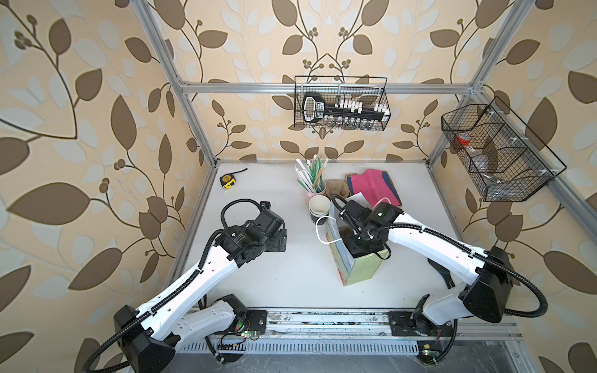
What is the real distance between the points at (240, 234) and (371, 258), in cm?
37.4
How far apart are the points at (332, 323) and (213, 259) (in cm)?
51.0
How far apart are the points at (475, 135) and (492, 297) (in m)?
0.70
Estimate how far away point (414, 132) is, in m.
1.12
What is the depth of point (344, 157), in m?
1.24
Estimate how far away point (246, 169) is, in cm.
120.1
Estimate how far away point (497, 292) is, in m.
0.41
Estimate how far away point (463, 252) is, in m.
0.45
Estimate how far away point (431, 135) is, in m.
1.13
